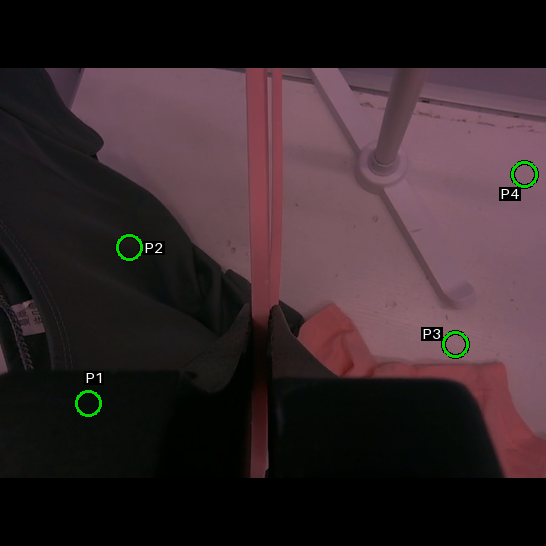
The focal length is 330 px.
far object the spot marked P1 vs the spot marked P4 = spot marked P4
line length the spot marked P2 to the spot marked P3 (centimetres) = 37.2
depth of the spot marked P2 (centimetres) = 34.0
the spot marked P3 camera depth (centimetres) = 37.4
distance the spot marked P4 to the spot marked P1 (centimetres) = 48.7
